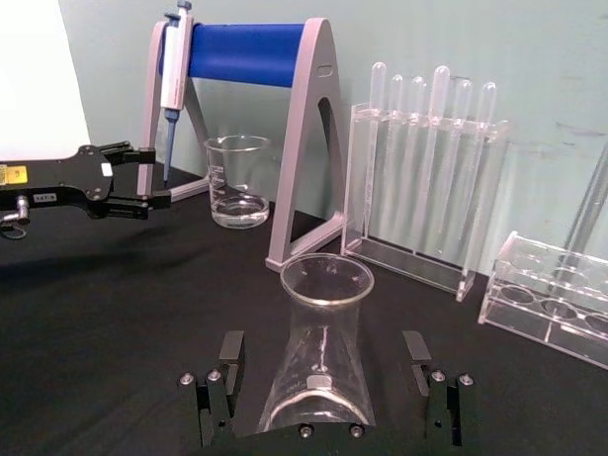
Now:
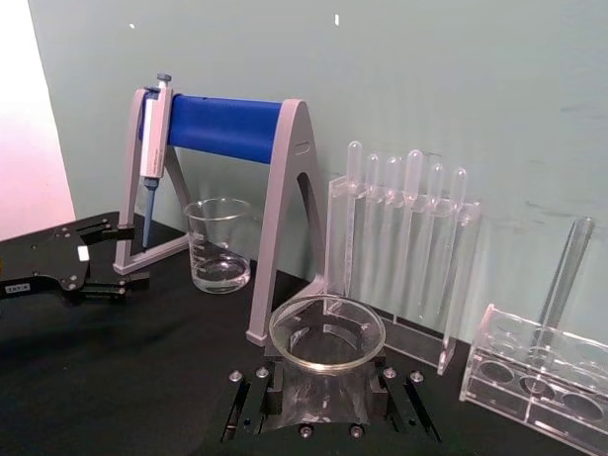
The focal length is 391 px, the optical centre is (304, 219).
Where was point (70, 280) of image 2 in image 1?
[95, 192]
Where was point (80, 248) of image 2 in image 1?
[104, 165]
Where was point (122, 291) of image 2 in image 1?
[144, 205]
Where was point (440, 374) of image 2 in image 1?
[459, 301]
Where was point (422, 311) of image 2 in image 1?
[442, 242]
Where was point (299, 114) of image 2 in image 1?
[322, 33]
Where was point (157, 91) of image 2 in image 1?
[177, 18]
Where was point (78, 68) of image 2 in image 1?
[96, 12]
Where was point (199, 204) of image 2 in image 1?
[218, 140]
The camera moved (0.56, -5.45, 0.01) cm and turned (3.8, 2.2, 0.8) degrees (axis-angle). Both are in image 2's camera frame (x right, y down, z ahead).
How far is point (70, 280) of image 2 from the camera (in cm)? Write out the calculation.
Match in image 1: (95, 192)
Lens distortion: small
Corrected for the turn = (95, 192) rotated by (-3.8, -2.2, -0.8) degrees = (76, 221)
Parallax in y = 221 − 280 = -59 px
Pixels from centre = 221 − 219 = 2 px
Depth = (focal length × move down − pixels from centre × move ahead) / parallax = (391 × (-5.45) − 2 × 0.01) / (-59) = (-2130.95 − 0.02) / (-59) = -2130.97 / (-59) = 36.1 cm
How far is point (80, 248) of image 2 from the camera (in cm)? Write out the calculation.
Match in image 1: (104, 165)
Lens distortion: small
Corrected for the turn = (104, 165) rotated by (-3.8, -2.2, -0.8) degrees = (86, 193)
Parallax in y = 193 − 248 = -55 px
Pixels from centre = 193 − 219 = -26 px
Depth = (focal length × move down − pixels from centre × move ahead) / parallax = (391 × (-5.45) − (-26) × 0.01) / (-55) = (-2130.95 − (-0.26)) / (-55) = -2130.69 / (-55) = 38.7 cm
